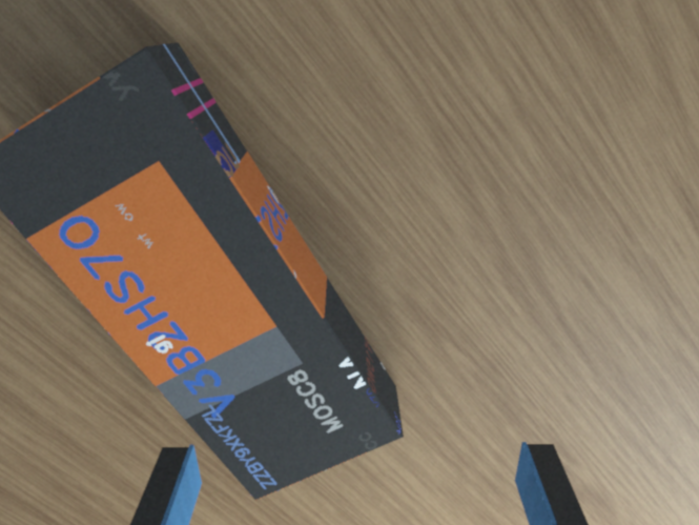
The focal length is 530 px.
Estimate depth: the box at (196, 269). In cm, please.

The box at (196, 269) sits about 21 cm away.

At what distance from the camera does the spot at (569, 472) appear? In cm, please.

The depth is 31 cm.

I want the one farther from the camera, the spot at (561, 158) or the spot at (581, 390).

Looks like the spot at (581, 390).

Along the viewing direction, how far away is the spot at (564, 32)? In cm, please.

Roughly 21 cm.

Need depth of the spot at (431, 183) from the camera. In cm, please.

24 cm from the camera.

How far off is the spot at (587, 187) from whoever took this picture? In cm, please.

Maybe 24 cm.

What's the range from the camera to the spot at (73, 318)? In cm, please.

The depth is 27 cm.

